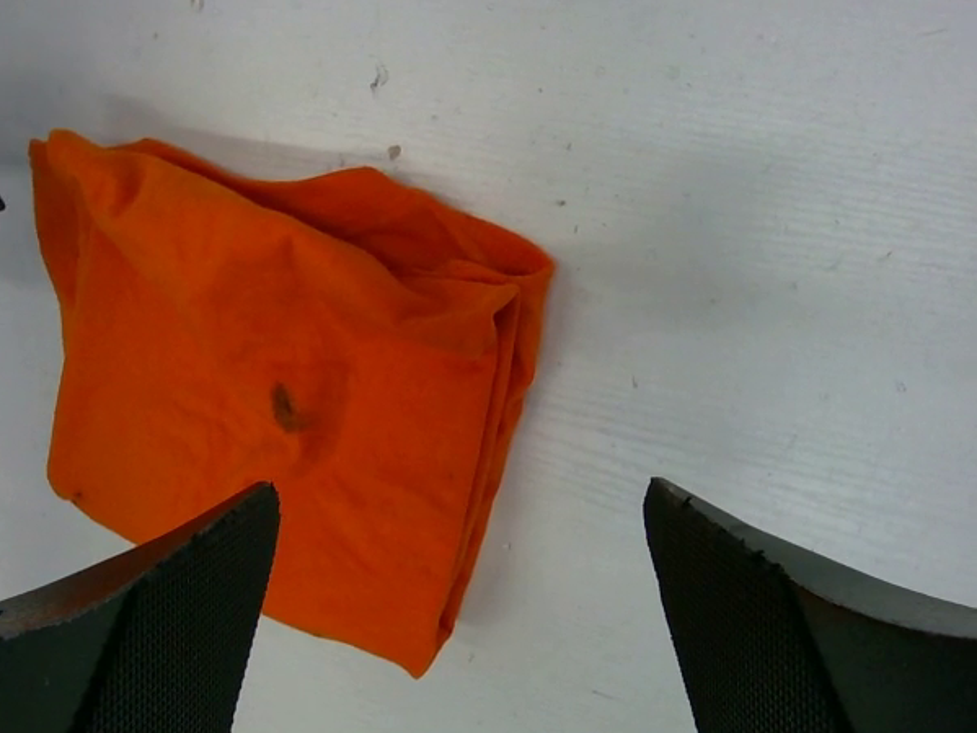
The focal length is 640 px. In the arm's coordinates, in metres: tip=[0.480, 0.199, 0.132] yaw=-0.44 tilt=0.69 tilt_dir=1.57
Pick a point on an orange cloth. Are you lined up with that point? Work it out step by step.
Orange cloth: pixel (322, 338)
Spot straight below the gripper: (563, 371)
Error right in the picture ~ -0.091 m
Error up in the picture ~ 0.013 m
Picture right, in the arm's axes = (cos(yaw), sin(yaw)) = (cos(-0.44), sin(-0.44)) = (0.905, -0.426)
Picture up, in the arm's axes = (-sin(yaw), cos(yaw)) = (0.426, 0.905)
Move = error right * picture right + error up * picture up = -0.091 * (0.905, -0.426) + 0.013 * (0.426, 0.905) = (-0.077, 0.051) m
Goal = tip + move = (0.480, 0.199) + (-0.077, 0.051) = (0.403, 0.250) m
Distance to move = sqrt((-0.077)**2 + 0.051**2) = 0.092 m
Lined up (within 0.02 m)? 0.092 >= 0.02, so no
